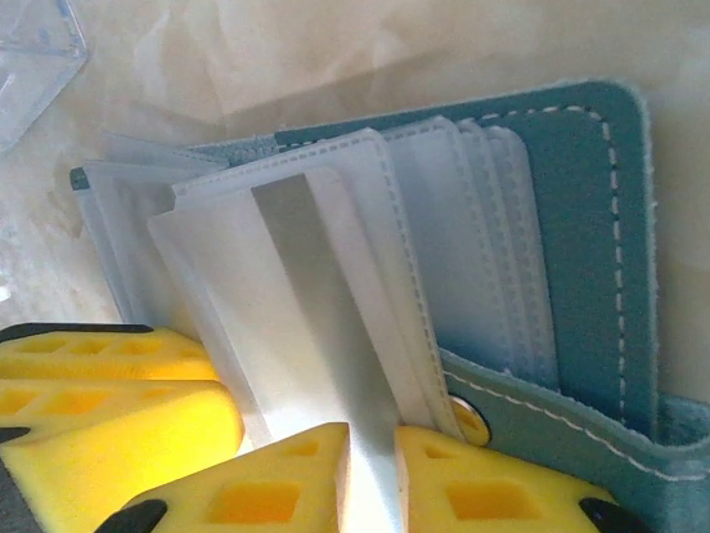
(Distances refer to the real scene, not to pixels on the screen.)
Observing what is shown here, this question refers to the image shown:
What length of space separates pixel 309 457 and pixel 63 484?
45 mm

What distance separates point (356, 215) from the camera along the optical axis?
0.07 meters

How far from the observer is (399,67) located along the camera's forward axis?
0.242ft

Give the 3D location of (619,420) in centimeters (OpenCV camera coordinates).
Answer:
(3.4, 2.0, 6.3)

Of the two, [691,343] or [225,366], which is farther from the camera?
[225,366]

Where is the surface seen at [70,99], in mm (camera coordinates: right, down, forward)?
(-87, -51, 156)

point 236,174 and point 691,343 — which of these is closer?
point 691,343

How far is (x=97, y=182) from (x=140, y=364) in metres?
0.05

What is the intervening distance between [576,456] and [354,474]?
0.05 m

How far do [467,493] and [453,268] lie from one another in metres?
0.03

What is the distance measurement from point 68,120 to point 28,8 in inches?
1.27

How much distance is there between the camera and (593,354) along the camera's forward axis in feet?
0.21

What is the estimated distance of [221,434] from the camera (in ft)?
0.36

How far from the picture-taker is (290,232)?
82 mm

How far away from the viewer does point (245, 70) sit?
9.7 cm

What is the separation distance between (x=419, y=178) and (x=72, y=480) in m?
0.08

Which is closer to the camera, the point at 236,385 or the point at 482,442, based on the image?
the point at 482,442

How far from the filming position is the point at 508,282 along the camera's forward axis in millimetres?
65

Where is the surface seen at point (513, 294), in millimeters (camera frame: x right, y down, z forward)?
(21, 4, 66)

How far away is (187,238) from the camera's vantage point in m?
0.10

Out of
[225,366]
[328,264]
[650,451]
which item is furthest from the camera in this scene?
[225,366]

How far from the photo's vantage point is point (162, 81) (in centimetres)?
11.8

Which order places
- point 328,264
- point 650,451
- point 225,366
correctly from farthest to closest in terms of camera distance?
1. point 225,366
2. point 328,264
3. point 650,451
